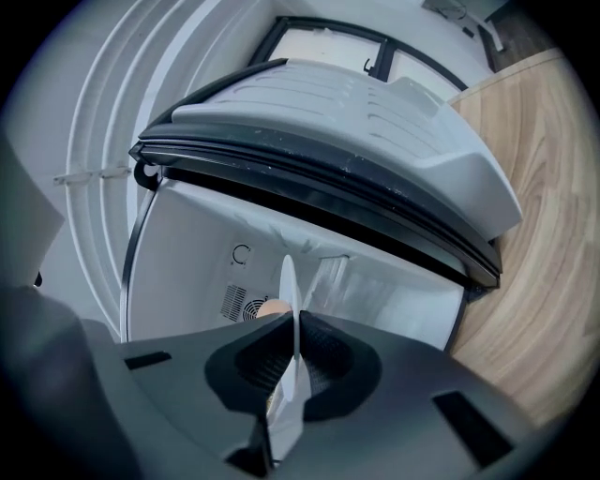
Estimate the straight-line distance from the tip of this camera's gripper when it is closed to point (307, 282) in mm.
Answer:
215

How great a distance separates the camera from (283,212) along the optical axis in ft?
0.407

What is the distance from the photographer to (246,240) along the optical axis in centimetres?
32.3

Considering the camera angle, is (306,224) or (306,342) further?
(306,224)

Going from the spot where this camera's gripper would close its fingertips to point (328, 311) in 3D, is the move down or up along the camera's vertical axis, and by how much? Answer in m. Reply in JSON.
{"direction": "down", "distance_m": 0.026}

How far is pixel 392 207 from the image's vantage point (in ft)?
0.262

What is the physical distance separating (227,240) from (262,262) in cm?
9.7

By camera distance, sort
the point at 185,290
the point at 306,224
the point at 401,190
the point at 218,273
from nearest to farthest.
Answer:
the point at 401,190, the point at 306,224, the point at 185,290, the point at 218,273

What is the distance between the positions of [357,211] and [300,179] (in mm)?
43

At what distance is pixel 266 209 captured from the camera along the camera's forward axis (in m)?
0.124

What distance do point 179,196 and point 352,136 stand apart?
0.622 ft

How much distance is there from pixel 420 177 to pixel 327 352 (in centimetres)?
13.4

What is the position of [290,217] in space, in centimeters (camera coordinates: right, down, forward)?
(-0.8, -2.2, 12.4)

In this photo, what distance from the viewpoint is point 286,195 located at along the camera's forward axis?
101mm

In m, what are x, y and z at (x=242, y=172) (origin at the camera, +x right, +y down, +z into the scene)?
(-0.039, -0.048, 0.088)

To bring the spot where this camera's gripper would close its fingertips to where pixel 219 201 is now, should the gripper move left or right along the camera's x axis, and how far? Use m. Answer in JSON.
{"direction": "left", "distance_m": 0.071}

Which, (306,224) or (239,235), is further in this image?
(239,235)

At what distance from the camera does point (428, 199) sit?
0.253 ft

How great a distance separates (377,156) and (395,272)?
0.131 metres

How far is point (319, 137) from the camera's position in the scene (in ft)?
0.269

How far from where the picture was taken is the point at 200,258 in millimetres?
234

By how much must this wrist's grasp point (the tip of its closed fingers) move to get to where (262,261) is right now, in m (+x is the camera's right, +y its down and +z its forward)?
(-0.080, -0.011, 0.215)

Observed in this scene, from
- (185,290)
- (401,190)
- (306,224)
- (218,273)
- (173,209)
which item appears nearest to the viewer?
(401,190)

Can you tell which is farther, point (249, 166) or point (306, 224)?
point (306, 224)

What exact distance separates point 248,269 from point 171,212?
0.209 meters

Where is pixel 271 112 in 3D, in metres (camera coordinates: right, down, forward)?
(-0.021, -0.096, 0.082)

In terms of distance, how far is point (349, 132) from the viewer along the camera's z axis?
0.081m
